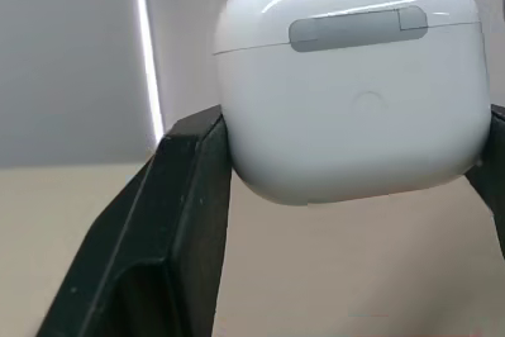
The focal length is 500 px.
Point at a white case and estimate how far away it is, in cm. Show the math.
Location: (353, 74)
Opposite edges: (222, 98), (484, 65)
Size in pixels = √((484 − 222)² + (98 − 65)²) = 264 px
Physical size ≈ 4.8 cm
Depth = focal length × physical size / size in pixels = 500 × 4.8 / 264 = 9.1 cm
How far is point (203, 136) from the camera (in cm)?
8.6
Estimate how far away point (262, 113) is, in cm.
8.8
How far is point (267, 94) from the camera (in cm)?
8.8
